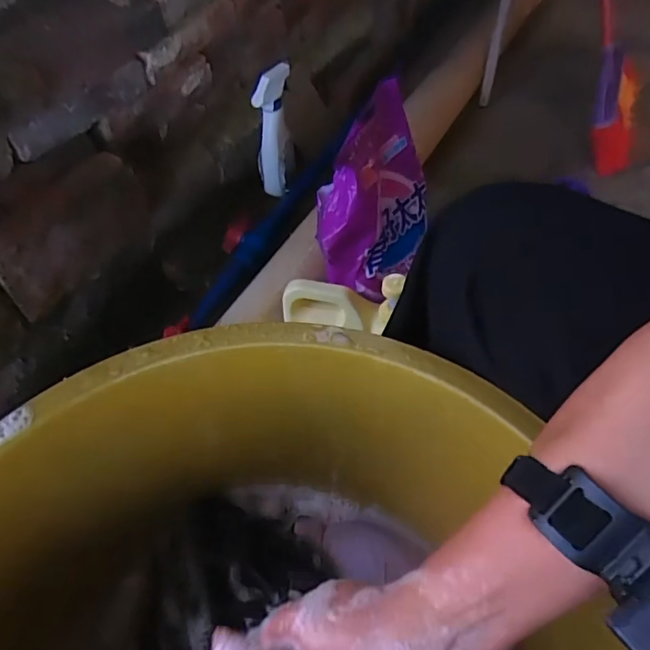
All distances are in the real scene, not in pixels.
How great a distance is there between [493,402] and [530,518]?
0.355ft

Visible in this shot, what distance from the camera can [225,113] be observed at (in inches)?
36.60

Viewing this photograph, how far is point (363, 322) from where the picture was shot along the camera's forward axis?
1.874 feet

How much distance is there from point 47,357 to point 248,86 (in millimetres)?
605

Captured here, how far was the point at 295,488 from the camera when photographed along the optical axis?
53.1 centimetres

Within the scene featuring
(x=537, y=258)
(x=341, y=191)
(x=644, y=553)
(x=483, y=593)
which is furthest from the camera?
(x=341, y=191)

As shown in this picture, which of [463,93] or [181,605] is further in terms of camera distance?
[463,93]

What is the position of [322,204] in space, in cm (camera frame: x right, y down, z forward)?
(-0.2, -15.4, 65.0)

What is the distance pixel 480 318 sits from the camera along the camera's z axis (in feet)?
1.148

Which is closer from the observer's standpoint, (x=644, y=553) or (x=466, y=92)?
(x=644, y=553)

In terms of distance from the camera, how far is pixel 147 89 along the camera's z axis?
770mm

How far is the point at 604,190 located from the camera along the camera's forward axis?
3.188 ft

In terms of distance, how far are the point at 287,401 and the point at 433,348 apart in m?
0.134

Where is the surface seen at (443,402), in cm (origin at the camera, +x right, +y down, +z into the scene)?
(8.7, 5.7, 36.6)

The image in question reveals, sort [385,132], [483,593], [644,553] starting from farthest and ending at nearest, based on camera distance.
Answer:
[385,132], [483,593], [644,553]

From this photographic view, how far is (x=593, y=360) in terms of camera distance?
1.076ft

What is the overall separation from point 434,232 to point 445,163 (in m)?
0.775

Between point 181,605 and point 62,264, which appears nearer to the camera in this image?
point 181,605

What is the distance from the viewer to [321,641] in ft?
0.855

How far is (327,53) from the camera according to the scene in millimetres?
1105

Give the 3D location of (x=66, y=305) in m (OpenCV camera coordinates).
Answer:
(-0.347, -0.027, 0.693)

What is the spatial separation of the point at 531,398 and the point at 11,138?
0.658 m

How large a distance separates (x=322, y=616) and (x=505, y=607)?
94 millimetres
